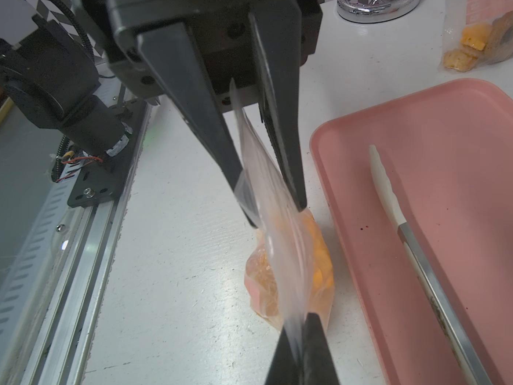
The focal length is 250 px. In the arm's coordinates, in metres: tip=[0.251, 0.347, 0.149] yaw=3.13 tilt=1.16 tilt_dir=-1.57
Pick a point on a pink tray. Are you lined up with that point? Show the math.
Pink tray: pixel (451, 131)
Going straight down, the gripper lands at: (294, 330)
Error right in the image: about 0.203 m
Error up in the image: about 0.228 m
Image right, in the arm's axes = (cos(yaw), sin(yaw)) = (cos(3.13), sin(3.13)) = (-1.000, 0.012)
Image up, in the arm's axes = (-sin(yaw), cos(yaw)) = (-0.012, -1.000)
Move = error right * image right + error up * image up = 0.203 * (-1.000, 0.012) + 0.228 * (-0.012, -1.000) = (-0.206, -0.226) m
Goal = tip + move = (0.251, 0.347) + (-0.206, -0.226) = (0.045, 0.121) m
Distance to move = sqrt((-0.206)^2 + (-0.226)^2) = 0.306 m
Lined up (within 0.02 m)? 0.306 >= 0.02, so no
